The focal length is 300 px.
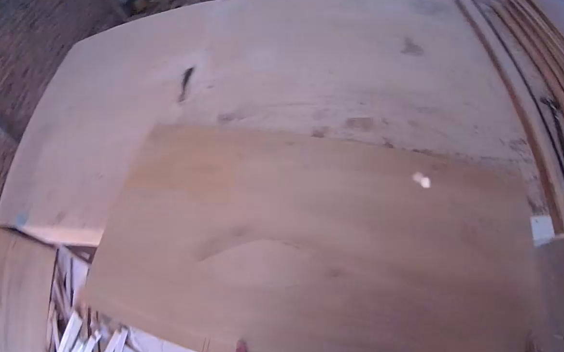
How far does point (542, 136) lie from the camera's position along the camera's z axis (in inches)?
28.59

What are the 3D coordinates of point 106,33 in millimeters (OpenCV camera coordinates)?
(-830, -685, 1106)

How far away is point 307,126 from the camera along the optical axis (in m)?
0.866

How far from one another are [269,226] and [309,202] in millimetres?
112

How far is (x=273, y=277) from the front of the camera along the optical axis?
0.621 metres

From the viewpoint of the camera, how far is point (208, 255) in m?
0.669

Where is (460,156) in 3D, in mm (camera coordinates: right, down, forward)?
(509, -66, 741)

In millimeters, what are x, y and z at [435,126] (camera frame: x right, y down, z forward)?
(458, -158, 804)

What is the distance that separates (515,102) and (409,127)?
490 millimetres

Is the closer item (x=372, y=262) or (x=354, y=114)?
(x=372, y=262)

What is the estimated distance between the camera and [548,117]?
75.1 cm

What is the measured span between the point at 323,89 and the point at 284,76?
0.140 m

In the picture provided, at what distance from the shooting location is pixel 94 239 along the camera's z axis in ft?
2.446

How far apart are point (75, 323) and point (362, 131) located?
1.797 metres

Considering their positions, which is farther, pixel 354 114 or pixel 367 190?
pixel 354 114

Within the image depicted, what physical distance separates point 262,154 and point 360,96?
0.363 metres

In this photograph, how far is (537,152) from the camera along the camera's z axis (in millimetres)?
702

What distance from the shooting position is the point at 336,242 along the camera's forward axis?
2.108 ft

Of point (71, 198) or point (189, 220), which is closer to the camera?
point (189, 220)

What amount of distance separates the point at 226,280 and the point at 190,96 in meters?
0.654

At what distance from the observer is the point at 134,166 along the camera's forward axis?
845 mm
